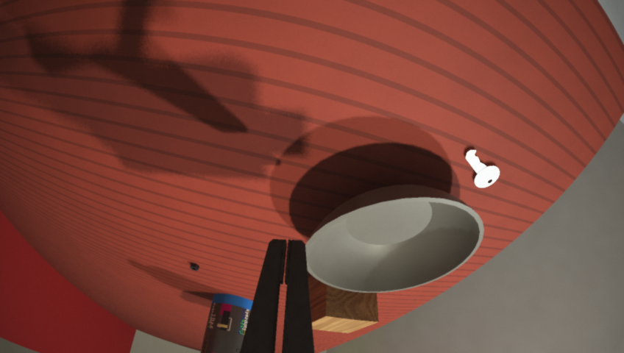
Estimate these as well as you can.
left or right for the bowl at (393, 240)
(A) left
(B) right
B
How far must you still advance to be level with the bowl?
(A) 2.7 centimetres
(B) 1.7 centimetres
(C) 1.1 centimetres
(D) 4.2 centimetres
D
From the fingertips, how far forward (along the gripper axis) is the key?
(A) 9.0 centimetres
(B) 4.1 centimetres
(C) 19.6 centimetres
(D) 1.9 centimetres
B
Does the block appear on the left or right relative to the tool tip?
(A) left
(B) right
B
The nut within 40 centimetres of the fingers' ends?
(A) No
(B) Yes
B
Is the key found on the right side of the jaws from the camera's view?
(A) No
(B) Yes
B
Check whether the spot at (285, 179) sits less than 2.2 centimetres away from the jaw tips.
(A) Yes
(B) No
B
